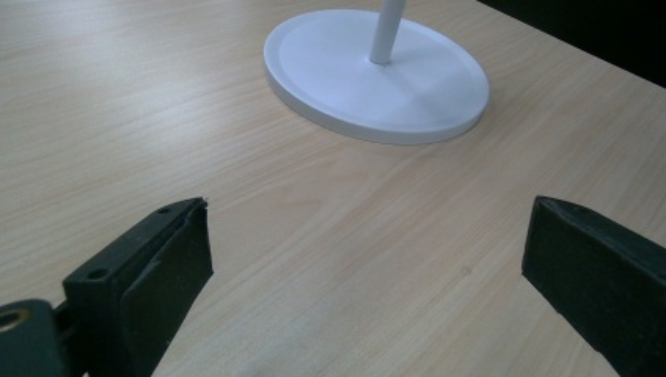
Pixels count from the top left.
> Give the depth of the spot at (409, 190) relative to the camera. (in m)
The photo places the spot at (409, 190) at a depth of 0.229 meters.
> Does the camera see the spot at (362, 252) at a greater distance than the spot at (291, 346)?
yes
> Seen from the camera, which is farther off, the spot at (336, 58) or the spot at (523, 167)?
Between the spot at (336, 58) and the spot at (523, 167), the more distant from the lens is the spot at (336, 58).
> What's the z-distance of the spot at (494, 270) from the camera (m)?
The range from the camera to the spot at (494, 270) is 0.197 meters.
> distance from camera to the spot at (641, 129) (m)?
Seen from the camera, the spot at (641, 129) lies at a depth of 0.318 meters.
